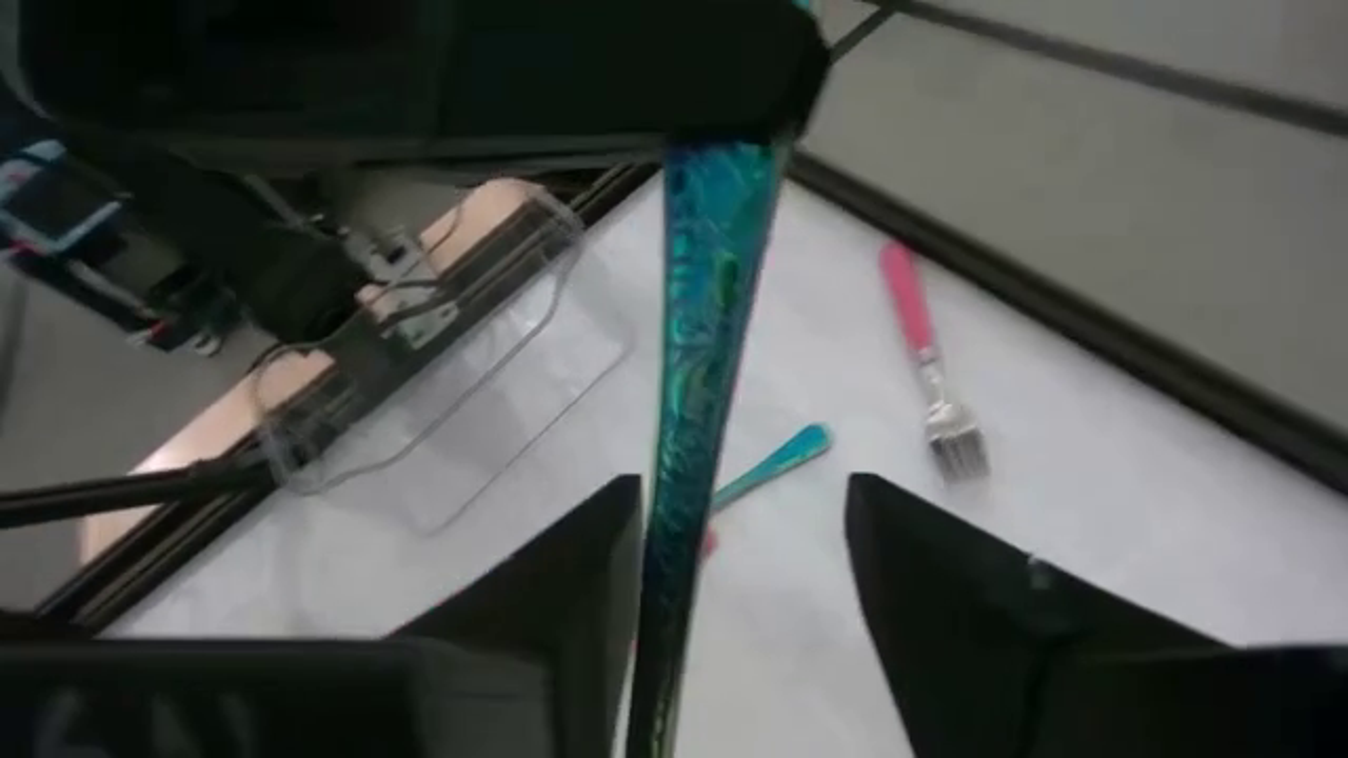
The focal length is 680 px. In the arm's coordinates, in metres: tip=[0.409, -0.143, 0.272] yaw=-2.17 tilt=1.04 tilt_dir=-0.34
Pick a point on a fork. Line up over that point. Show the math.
Fork: at (953, 428)
Going straight down, the gripper lands at: (937, 741)
Gap right in the image ≈ 0.042 m
Gap up in the image ≈ 0.156 m
Image right, in the arm's axes = (cos(yaw), sin(yaw)) = (cos(-2.17), sin(-2.17)) = (-0.564, -0.826)
Image up, in the arm's axes = (-sin(yaw), cos(yaw)) = (0.826, -0.564)
Move = gap right × image right + gap up × image up = 0.042 × (-0.564, -0.826) + 0.156 × (0.826, -0.564) = (0.105, -0.123) m
New position = tip + move = (0.409, -0.143) + (0.105, -0.123) = (0.514, -0.266) m
Length of the move = √(0.105² + (-0.123)²) = 0.162 m
Lined up before moving (within 0.02 m)? 0.162 ≥ 0.02, so no
